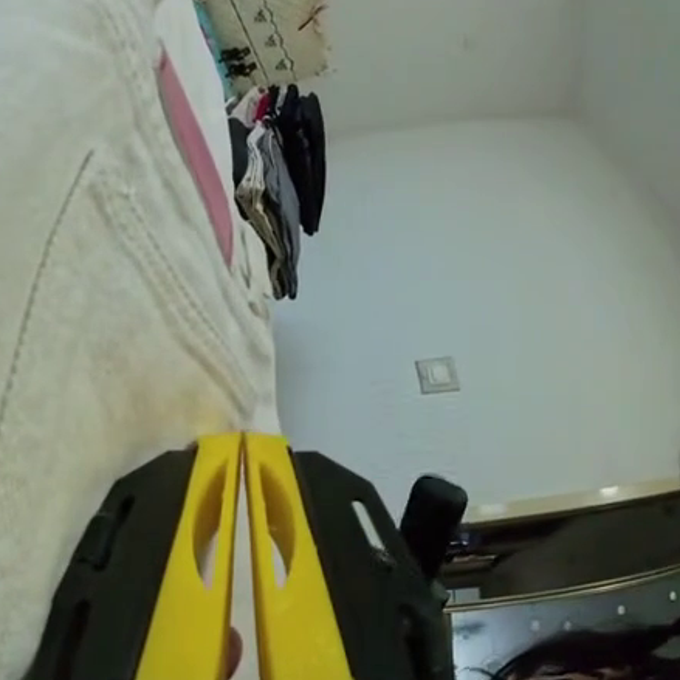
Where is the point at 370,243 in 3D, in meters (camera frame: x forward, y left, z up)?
(2.315, -0.172, 0.500)

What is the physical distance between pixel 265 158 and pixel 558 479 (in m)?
1.484

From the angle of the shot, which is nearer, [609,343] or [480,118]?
[609,343]

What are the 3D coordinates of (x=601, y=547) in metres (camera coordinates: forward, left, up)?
(1.403, -1.036, -0.693)

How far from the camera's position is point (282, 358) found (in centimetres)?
198.3

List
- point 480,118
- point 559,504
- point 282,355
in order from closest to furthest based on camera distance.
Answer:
point 559,504 → point 282,355 → point 480,118

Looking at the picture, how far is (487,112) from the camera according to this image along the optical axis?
287.7 centimetres

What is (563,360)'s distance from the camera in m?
1.835

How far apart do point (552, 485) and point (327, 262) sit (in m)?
1.466

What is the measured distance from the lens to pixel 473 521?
1470mm

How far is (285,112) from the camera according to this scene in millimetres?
1124

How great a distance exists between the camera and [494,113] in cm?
288.9

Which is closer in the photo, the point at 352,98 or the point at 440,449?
the point at 440,449

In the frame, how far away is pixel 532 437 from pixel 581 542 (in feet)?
1.465

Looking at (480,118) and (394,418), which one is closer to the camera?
(394,418)

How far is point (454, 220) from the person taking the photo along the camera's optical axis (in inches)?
92.29

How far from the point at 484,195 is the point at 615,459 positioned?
152.9cm

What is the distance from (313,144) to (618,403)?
1.544 m

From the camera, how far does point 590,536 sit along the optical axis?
143.3 centimetres

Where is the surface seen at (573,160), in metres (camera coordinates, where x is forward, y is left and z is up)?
(2.594, -1.531, 1.193)

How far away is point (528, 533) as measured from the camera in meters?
1.502

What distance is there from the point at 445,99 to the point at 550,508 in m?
2.550

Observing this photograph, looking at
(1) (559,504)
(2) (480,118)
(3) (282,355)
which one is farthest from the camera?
(2) (480,118)
